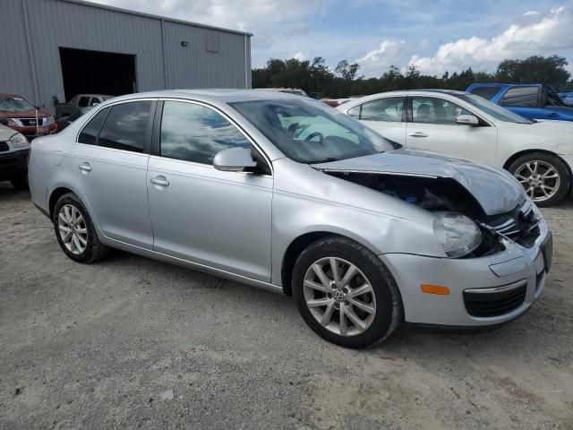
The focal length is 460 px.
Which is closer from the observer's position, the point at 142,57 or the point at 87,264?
the point at 87,264

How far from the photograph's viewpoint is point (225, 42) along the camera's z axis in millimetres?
26500

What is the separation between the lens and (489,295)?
2457 millimetres

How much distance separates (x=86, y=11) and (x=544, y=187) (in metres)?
19.9

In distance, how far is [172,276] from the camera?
4047 mm

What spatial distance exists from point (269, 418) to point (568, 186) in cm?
561

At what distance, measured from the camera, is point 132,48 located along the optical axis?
865 inches

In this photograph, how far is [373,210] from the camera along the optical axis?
8.48 ft

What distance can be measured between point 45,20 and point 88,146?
59.1ft

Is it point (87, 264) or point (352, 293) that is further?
point (87, 264)

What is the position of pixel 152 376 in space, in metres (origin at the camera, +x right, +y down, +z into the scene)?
(-0.75, 0.91, 2.61)

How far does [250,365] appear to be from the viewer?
2.70 m

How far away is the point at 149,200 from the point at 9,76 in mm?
17891

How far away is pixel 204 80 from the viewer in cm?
2573

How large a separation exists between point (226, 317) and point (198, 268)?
432 mm

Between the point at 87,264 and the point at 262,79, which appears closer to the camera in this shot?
the point at 87,264

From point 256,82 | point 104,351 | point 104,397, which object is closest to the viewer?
point 104,397

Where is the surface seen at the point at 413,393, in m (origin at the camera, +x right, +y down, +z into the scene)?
(0.67, 0.94, 2.44)

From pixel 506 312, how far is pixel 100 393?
2.24 metres

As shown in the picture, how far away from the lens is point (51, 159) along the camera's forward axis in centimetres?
429

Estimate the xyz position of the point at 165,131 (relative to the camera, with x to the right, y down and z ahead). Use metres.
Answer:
(-0.93, -0.64, 3.55)

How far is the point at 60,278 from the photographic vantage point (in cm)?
404

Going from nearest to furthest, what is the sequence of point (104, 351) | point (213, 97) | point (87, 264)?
point (104, 351) → point (213, 97) → point (87, 264)
